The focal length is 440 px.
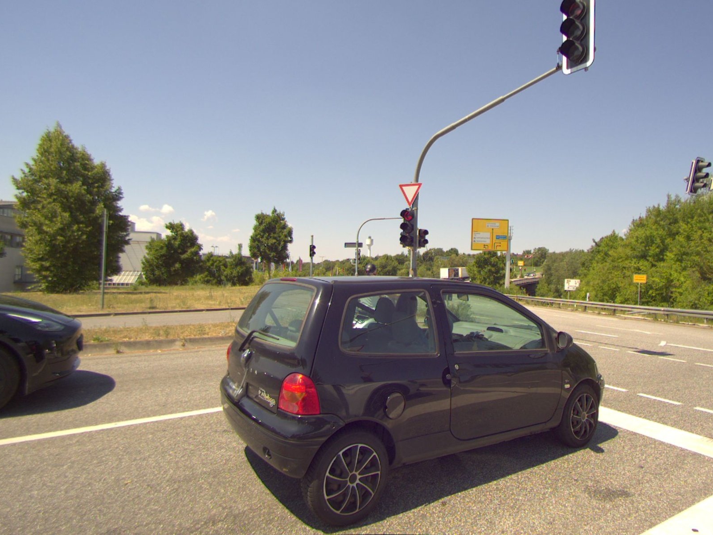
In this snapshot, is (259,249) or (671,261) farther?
(259,249)

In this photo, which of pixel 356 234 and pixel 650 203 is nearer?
pixel 356 234

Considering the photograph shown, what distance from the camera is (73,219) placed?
23.0m

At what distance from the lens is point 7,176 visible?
2309 centimetres

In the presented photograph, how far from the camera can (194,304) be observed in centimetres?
1639

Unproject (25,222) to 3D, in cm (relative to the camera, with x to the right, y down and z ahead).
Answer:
(-1714, -223, 2402)

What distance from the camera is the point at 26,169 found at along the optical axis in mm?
23394

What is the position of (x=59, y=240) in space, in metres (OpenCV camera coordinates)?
(-14.77, -1.29, 22.97)

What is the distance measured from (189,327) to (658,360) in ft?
29.8

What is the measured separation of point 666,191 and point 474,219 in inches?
723

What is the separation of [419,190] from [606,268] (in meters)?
36.8

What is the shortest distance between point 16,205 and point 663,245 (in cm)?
4722

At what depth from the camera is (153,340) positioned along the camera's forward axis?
7.82 metres

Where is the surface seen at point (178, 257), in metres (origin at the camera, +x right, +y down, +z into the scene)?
(-16.32, -0.83, 41.77)

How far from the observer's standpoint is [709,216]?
33.0 metres

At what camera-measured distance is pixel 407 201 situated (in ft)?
46.5

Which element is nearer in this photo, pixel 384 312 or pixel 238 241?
pixel 384 312

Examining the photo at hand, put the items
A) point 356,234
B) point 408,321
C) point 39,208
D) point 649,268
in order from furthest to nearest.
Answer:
point 649,268
point 356,234
point 39,208
point 408,321

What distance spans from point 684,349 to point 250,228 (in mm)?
41727

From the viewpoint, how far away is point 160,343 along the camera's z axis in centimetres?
782

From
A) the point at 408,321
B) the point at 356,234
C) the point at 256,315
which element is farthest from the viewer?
the point at 356,234

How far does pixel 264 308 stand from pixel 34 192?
2620 centimetres

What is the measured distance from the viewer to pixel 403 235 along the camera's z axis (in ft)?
45.7
